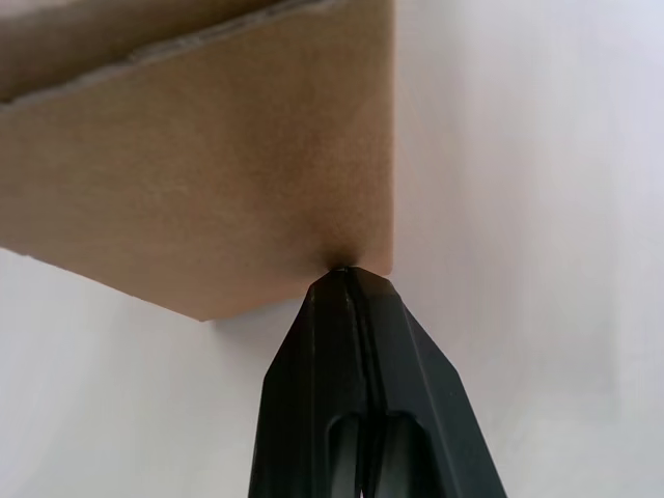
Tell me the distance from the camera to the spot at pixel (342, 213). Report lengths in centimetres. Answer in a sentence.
It's roughly 7.1 cm from the lens.
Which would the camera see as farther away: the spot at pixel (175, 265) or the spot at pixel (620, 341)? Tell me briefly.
Looks like the spot at pixel (620, 341).
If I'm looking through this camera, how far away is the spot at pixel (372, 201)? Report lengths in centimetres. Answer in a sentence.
The depth is 7.1 cm.
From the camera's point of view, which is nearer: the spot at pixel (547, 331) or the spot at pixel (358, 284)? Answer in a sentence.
The spot at pixel (358, 284) sits closer.
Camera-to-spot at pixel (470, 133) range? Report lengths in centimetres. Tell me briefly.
12.6 cm, roughly.
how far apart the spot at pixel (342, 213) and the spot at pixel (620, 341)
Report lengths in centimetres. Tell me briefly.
approx 8.3 cm
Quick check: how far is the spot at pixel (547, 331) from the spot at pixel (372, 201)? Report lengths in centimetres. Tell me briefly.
Estimated: 6.6 cm.
